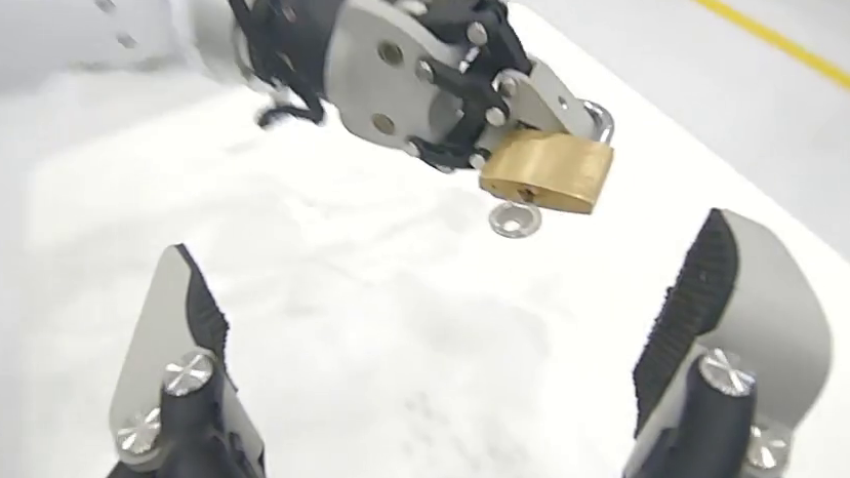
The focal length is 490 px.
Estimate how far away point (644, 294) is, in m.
0.36
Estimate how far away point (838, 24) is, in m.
1.90
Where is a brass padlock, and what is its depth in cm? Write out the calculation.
Position in the image: (551, 172)
Endpoints: (490, 157), (605, 181)
Apparent size = sqrt((605 - 490)^2 + (181 - 157)^2) = 117 px
True size ≈ 4.6 cm
Depth = focal length * true size / apparent size = 490 * 4.6 / 117 = 19.3 cm
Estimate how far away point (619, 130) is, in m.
0.48
